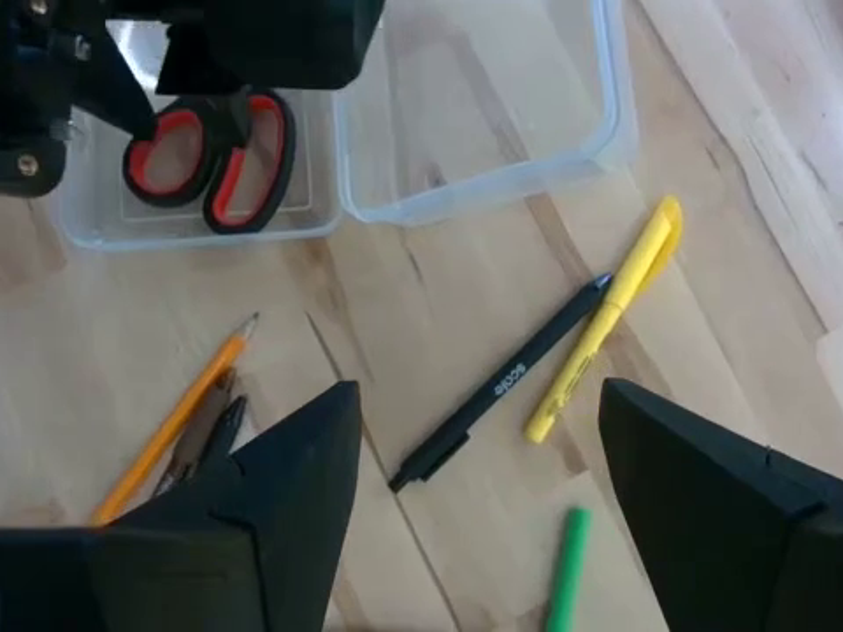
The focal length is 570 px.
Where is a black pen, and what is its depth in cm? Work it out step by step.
Location: (499, 390)
Edges: (395, 490), (611, 274)
Apparent size = sqrt((611 - 395)^2 + (490 - 274)^2) = 305 px
Real size: about 14.6 cm
Distance = focal length * real size / apparent size = 570 * 14.6 / 305 = 27.3 cm
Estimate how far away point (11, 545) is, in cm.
3.3
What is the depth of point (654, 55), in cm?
29.9
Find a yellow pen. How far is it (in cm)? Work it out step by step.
Location: (610, 315)
Edges: (540, 443), (679, 203)
Apparent size = sqrt((679 - 540)^2 + (443 - 203)^2) = 277 px
Real size: about 13.8 cm
Distance = focal length * real size / apparent size = 570 * 13.8 / 277 = 28.4 cm
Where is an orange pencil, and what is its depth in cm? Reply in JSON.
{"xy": [181, 422], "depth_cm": 25.5}
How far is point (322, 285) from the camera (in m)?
0.270
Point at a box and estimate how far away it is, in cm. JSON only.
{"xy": [302, 208], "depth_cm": 27.3}
